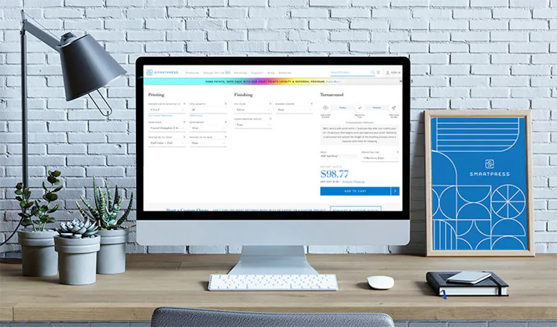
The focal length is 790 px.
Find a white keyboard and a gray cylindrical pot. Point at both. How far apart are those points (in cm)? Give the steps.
White keyboard: pixel (273, 282), depth ≈ 177.1 cm
Gray cylindrical pot: pixel (77, 259), depth ≈ 179.9 cm
Offset in the image plane ≈ 44.7 cm
Depth offset = 179.9 − 177.1 = 2.8 cm
Distance = √(offset in the image plane² + depth offset²) = √(44.7² + 2.8²) = 44.8 cm
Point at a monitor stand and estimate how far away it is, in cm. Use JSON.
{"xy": [273, 261], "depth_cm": 192.0}
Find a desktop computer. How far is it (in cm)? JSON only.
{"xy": [273, 155], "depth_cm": 187.8}
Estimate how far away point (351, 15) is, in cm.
222.2
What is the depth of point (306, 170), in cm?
188.2
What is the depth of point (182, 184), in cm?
187.4
